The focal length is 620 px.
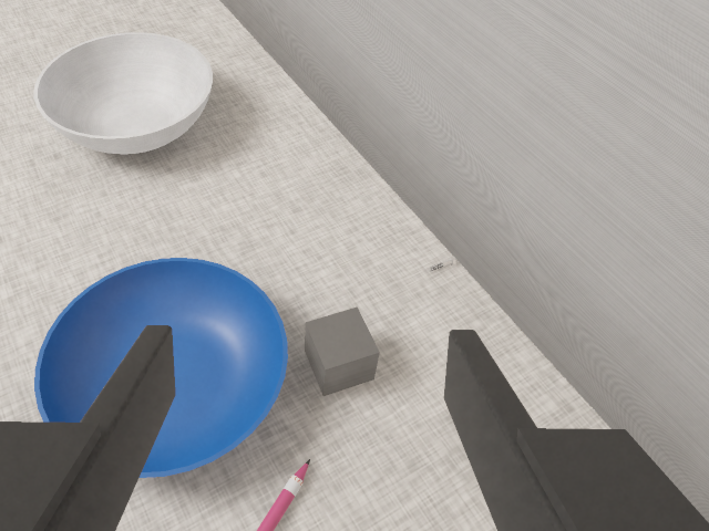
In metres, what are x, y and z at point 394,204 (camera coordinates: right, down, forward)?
(0.034, -0.052, 0.535)

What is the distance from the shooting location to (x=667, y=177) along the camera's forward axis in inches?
25.68

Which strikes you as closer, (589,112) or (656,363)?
(589,112)

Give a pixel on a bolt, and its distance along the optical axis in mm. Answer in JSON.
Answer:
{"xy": [443, 263], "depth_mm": 492}

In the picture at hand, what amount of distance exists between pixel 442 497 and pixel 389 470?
0.116ft

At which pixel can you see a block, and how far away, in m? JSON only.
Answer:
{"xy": [340, 351], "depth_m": 0.399}

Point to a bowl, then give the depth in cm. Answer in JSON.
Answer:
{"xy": [207, 347], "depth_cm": 43.1}

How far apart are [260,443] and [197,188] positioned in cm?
23.7

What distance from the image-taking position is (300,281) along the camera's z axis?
0.48 metres

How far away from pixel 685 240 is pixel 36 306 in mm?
618

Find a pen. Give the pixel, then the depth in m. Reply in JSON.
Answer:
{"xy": [284, 500], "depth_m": 0.367}

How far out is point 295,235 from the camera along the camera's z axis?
19.90 inches

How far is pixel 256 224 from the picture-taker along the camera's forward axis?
0.51m

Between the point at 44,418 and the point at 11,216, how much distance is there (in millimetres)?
216

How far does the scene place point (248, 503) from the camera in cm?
37.2

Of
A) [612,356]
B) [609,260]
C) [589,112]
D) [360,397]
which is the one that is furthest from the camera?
[612,356]

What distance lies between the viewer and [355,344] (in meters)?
0.40

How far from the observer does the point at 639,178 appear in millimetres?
681

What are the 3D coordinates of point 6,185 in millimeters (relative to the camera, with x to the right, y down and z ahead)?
(-299, -69, 517)

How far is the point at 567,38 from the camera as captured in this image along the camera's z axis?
2.253ft
